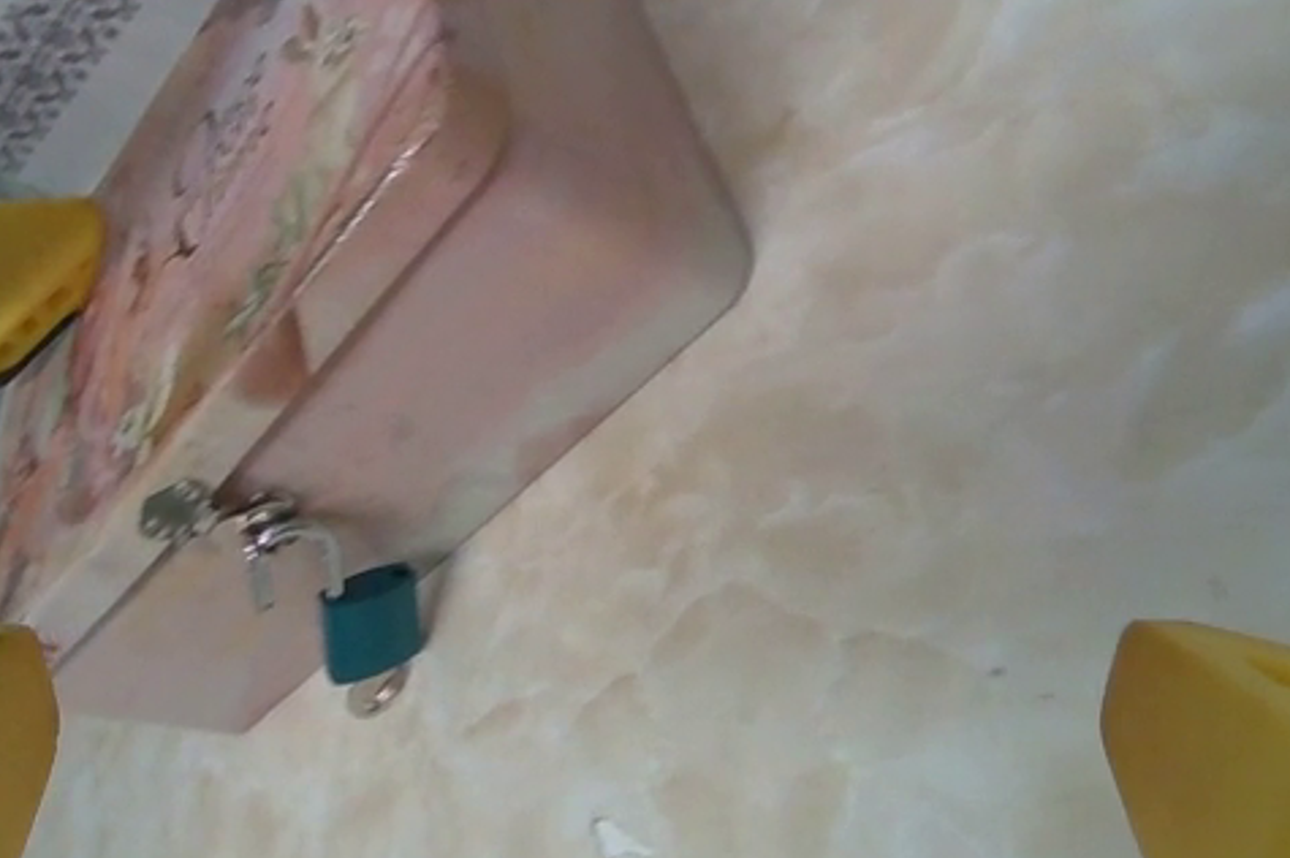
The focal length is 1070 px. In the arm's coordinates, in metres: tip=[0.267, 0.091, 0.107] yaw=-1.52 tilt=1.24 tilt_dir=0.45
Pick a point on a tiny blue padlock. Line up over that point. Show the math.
Tiny blue padlock: pixel (376, 614)
Going straight down, the gripper lands at: (1110, 793)
Offset right in the image ≈ -0.158 m
Offset up in the image ≈ 0.058 m
Image right, in the arm's axes = (cos(yaw), sin(yaw)) = (cos(-1.52), sin(-1.52)) = (0.051, -0.999)
Image up, in the arm's axes = (-sin(yaw), cos(yaw)) = (0.999, 0.051)
Move = offset right · image right + offset up · image up = -0.158 · (0.051, -0.999) + 0.058 · (0.999, 0.051) = (0.050, 0.161) m
New position = tip + move = (0.267, 0.091) + (0.050, 0.161) = (0.317, 0.252) m
Distance to move = √(0.050² + 0.161²) = 0.169 m
Already lined up (within 0.02 m)? 0.169 ≥ 0.02, so no
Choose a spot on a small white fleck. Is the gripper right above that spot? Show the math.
Small white fleck: pixel (623, 837)
Going straight down, the gripper lands at: (1110, 793)
Offset right in the image ≈ -0.097 m
Offset up in the image ≈ 0.005 m, after correcting for the viewing angle (in raw pixels, the point is below the landing spot)
Image right, in the arm's axes = (cos(yaw), sin(yaw)) = (cos(-1.52), sin(-1.52)) = (0.051, -0.999)
Image up, in the arm's axes = (-sin(yaw), cos(yaw)) = (0.999, 0.051)
Move = offset right · image right + offset up · image up = -0.097 · (0.051, -0.999) + 0.005 · (0.999, 0.051) = (0.000, 0.097) m
New position = tip + move = (0.267, 0.091) + (0.000, 0.097) = (0.267, 0.188) m
Distance to move = √(0.000² + 0.097²) = 0.097 m
Lined up (within 0.02 m)? 0.097 ≥ 0.02, so no
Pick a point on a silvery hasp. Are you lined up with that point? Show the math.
Silvery hasp: pixel (234, 519)
Going straight down, the gripper lands at: (1110, 793)
Offset right in the image ≈ -0.154 m
Offset up in the image ≈ 0.071 m
Image right, in the arm's axes = (cos(yaw), sin(yaw)) = (cos(-1.52), sin(-1.52)) = (0.051, -0.999)
Image up, in the arm's axes = (-sin(yaw), cos(yaw)) = (0.999, 0.051)
Move = offset right · image right + offset up · image up = -0.154 · (0.051, -0.999) + 0.071 · (0.999, 0.051) = (0.063, 0.157) m
New position = tip + move = (0.267, 0.091) + (0.063, 0.157) = (0.330, 0.248) m
Distance to move = √(0.063² + 0.157²) = 0.169 m
Lined up (within 0.02 m)? 0.169 ≥ 0.02, so no
